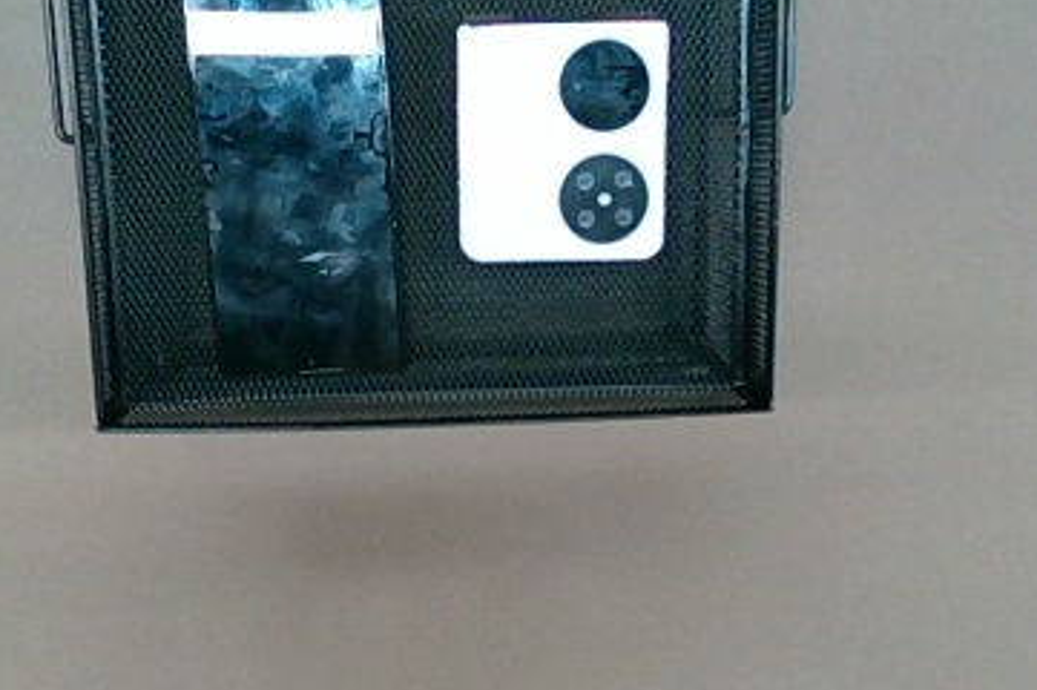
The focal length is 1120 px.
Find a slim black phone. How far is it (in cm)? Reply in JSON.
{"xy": [285, 35], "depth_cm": 40.4}
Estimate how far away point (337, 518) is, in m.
0.570
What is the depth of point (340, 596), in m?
0.577
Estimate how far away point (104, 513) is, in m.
0.570
